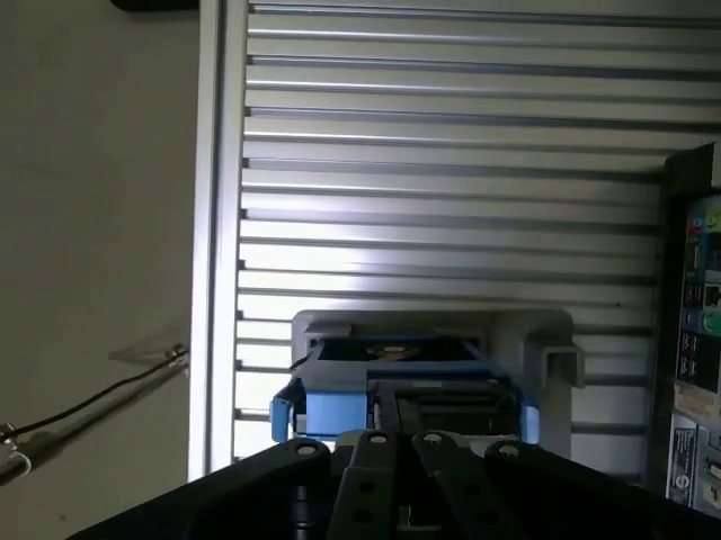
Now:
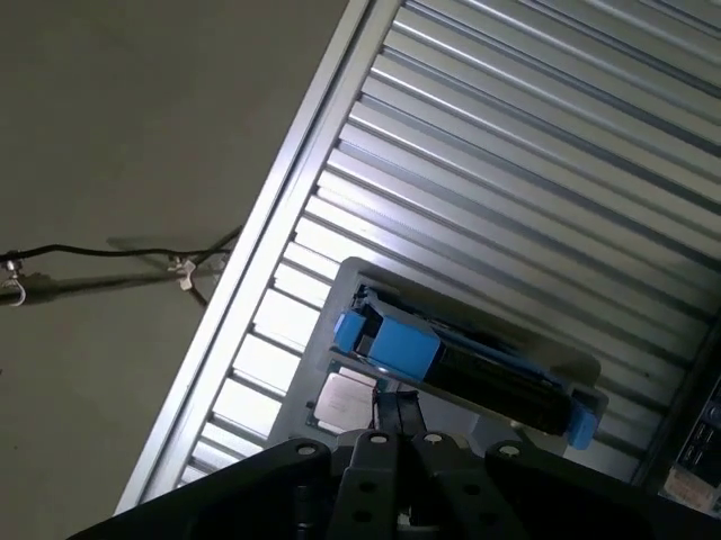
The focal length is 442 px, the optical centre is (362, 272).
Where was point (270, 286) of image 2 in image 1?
[238, 368]
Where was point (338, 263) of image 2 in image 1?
[290, 322]
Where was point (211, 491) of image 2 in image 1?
on the gripper
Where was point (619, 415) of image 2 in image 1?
[607, 353]
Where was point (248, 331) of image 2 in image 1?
[235, 418]
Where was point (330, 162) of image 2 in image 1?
[243, 234]
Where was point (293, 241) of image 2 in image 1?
[241, 319]
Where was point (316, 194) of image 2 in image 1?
[243, 268]
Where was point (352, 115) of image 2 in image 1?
[245, 182]
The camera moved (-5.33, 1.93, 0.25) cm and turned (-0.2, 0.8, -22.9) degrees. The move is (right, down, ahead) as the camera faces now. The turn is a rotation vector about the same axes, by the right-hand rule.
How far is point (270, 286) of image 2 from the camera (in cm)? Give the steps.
Same point in image 1: (238, 368)
Lens distortion: small
Corrected for the turn = (238, 368) rotated by (0.2, -0.8, 22.9) degrees = (204, 310)
Disparity in x = 204 - 270 = -66 px
Pixels from centre = 204 - 362 = -158 px
Depth = (focal length · move right - pixels from centre · move ahead) / disparity = (442 · (-5.33) - (-158) · 0.25) / (-66) = (-2355.86 - (-39.5)) / (-66) = -2316.36 / (-66) = 35.1 cm
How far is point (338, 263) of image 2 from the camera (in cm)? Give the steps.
Same point in image 1: (290, 322)
Lens distortion: small
Corrected for the turn = (290, 322) rotated by (0.2, -0.8, 22.9) degrees = (270, 287)
Disparity in x = 270 - 338 = -68 px
Pixels from centre = 270 - 362 = -92 px
Depth = (focal length · move right - pixels from centre · move ahead) / disparity = (442 · (-5.33) - (-92) · 0.25) / (-68) = (-2355.86 - (-23)) / (-68) = -2332.86 / (-68) = 34.3 cm
